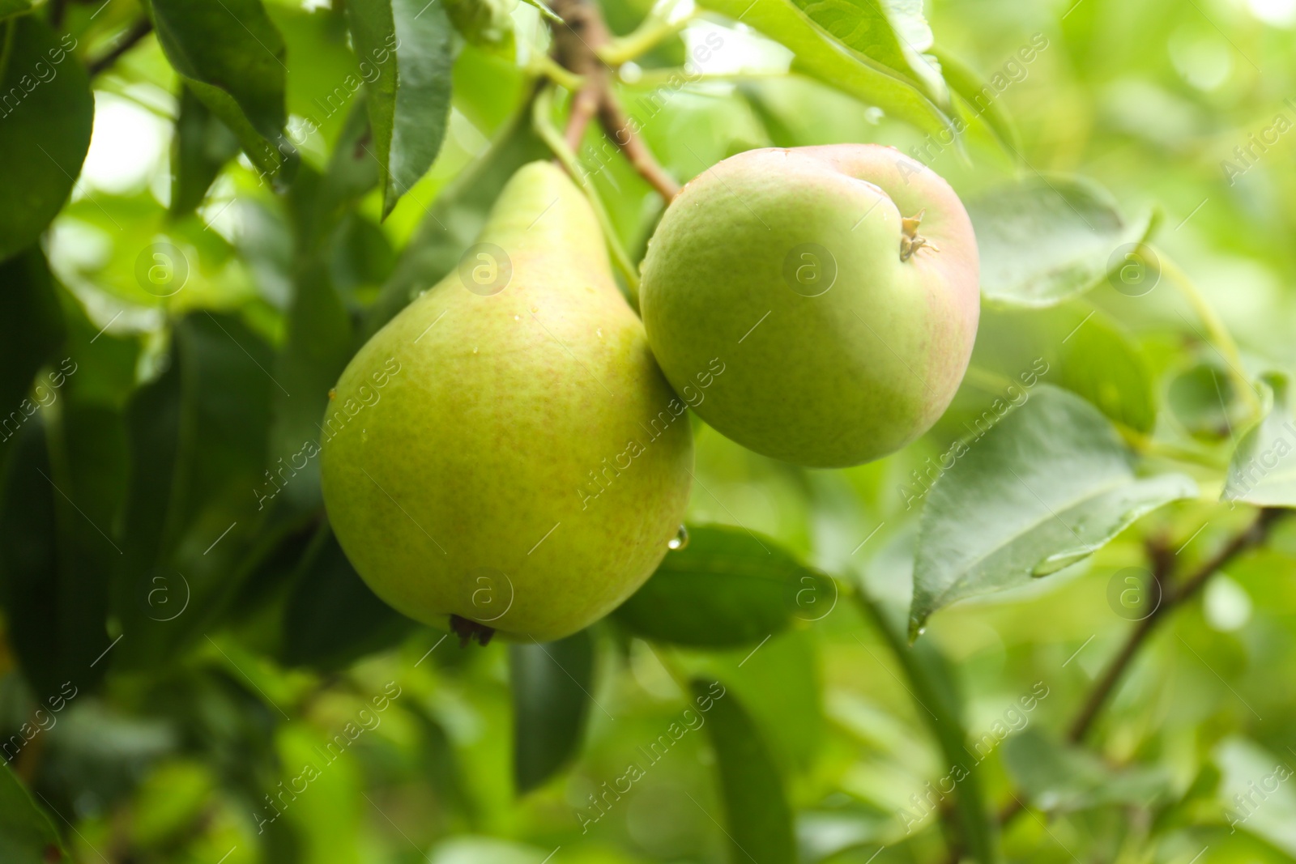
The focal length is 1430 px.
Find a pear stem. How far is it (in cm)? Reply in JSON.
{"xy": [586, 188], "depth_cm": 30.1}
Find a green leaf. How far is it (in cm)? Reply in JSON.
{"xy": [196, 486], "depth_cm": 32.9}
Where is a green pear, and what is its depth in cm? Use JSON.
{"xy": [511, 434], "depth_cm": 24.3}
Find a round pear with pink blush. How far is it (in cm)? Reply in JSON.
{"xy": [814, 300], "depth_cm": 24.1}
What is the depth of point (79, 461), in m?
0.35
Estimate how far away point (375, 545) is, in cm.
25.2
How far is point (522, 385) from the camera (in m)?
0.24
